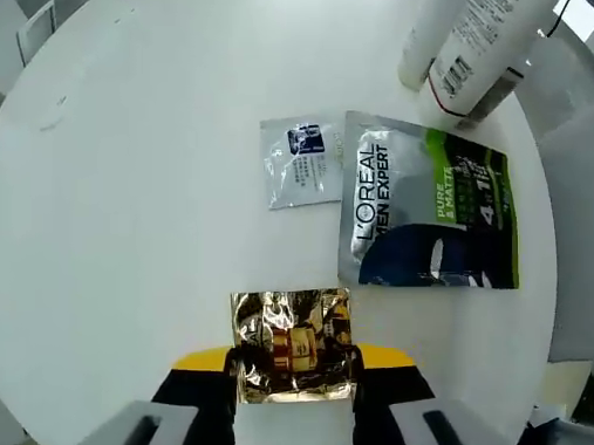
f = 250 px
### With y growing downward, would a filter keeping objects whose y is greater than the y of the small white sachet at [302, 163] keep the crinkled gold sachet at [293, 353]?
yes

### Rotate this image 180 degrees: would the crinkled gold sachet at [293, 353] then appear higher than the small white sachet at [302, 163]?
yes

